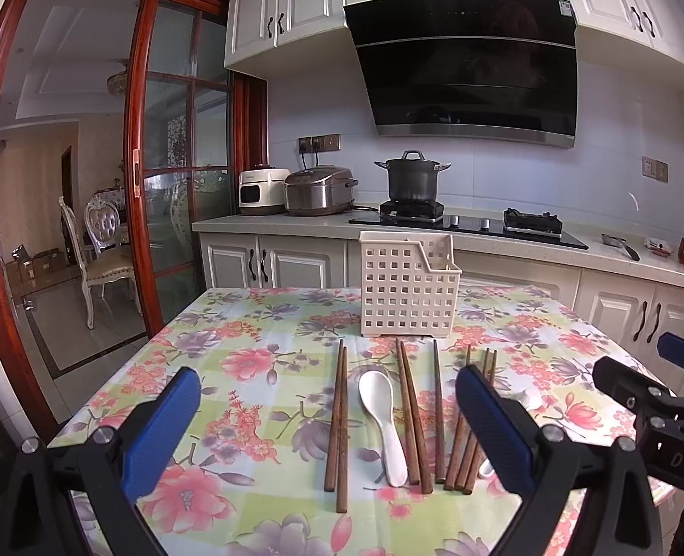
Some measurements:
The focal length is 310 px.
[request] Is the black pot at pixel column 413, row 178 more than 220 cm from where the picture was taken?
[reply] no
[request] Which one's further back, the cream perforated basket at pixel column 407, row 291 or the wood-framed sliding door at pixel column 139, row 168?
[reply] wood-framed sliding door
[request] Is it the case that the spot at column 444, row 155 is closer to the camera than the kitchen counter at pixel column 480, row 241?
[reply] no
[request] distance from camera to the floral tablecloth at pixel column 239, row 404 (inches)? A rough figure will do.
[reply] 12
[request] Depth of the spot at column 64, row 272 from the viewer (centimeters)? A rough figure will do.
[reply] 323
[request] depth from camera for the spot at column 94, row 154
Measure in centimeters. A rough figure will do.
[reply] 328
